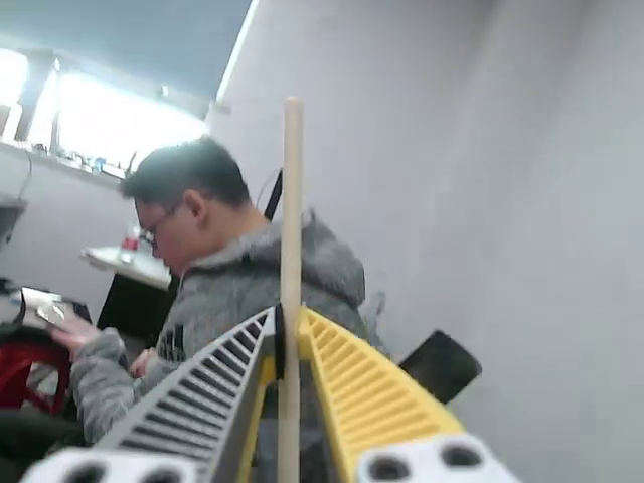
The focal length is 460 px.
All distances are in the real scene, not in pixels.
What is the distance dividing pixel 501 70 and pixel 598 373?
1.270 m

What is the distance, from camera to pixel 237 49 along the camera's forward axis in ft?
6.525

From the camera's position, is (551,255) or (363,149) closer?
(551,255)

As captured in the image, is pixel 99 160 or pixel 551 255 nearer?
pixel 551 255

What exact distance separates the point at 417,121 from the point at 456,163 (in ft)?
0.848

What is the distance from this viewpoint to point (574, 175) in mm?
1450

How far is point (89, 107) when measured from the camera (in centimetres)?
201.4

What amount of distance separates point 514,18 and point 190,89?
1391mm

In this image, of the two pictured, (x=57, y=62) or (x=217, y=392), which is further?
(x=57, y=62)

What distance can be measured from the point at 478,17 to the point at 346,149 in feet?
2.678

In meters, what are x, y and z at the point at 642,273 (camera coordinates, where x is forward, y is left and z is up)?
(1.089, -0.788, -0.088)

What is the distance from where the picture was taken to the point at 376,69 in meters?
2.006

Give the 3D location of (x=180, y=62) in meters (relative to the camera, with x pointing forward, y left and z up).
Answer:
(2.000, 0.567, 0.754)

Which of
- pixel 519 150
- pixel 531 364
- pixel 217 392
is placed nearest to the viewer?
pixel 217 392

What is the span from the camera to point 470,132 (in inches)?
74.83

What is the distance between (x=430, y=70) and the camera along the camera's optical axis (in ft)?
6.585

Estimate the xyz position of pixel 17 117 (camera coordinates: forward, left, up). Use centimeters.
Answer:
(200.1, 128.0, 51.9)

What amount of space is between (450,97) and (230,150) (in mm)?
986

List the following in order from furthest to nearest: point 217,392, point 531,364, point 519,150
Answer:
1. point 519,150
2. point 531,364
3. point 217,392

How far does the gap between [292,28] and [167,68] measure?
57.1 cm

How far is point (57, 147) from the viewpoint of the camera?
2001mm

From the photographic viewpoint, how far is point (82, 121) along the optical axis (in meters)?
2.013

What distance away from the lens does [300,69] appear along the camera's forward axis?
2.000m
